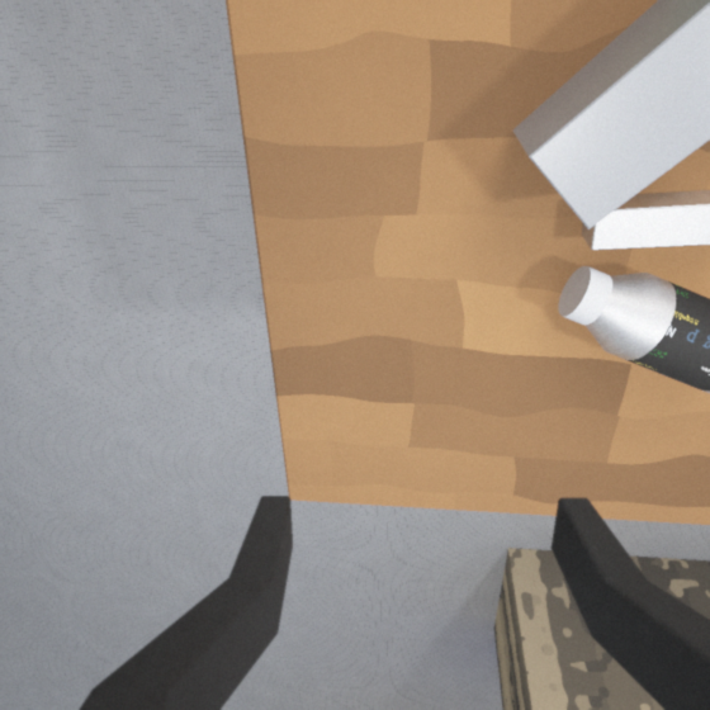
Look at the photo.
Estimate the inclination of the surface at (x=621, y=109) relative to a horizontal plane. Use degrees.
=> roughly 0°
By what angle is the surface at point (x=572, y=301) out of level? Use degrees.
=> roughly 89°
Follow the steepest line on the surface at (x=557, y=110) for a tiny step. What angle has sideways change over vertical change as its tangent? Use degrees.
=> roughly 0°
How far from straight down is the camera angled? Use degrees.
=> roughly 33°
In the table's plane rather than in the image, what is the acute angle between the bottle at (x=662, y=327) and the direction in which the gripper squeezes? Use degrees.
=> roughly 21°
